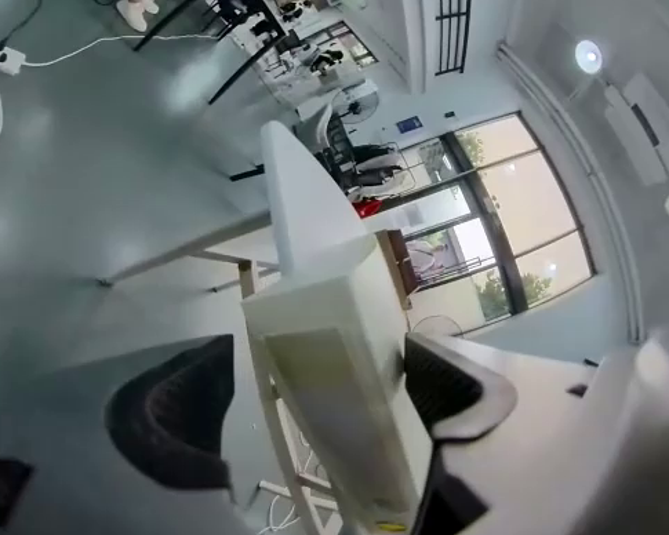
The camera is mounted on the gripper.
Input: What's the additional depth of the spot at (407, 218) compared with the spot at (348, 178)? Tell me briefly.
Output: The spot at (407, 218) sits 0.93 m further back.
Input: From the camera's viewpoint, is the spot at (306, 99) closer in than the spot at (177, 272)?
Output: No.
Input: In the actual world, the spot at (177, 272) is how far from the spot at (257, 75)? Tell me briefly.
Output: Around 3.14 m, point to point.
